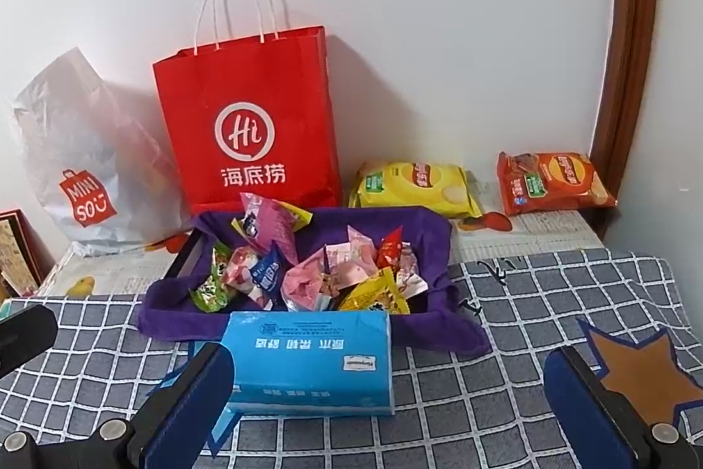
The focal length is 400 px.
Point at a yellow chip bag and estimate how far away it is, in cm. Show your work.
Position in the image: (436, 188)
Edges: (358, 180), (469, 193)
Apparent size = √((469 − 358)² + (193 − 180)²) = 112 px
Physical size ≈ 16.4 cm
Depth = focal length × physical size / apparent size = 400 × 16.4 / 112 = 58.6 cm
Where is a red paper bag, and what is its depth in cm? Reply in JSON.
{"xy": [248, 107], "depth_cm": 46.1}
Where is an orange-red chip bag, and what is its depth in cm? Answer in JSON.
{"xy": [547, 179], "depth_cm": 58.8}
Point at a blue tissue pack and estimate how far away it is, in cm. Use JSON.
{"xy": [319, 364], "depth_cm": 30.7}
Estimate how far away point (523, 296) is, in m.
0.44
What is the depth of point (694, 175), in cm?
42.5
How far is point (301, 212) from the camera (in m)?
0.53
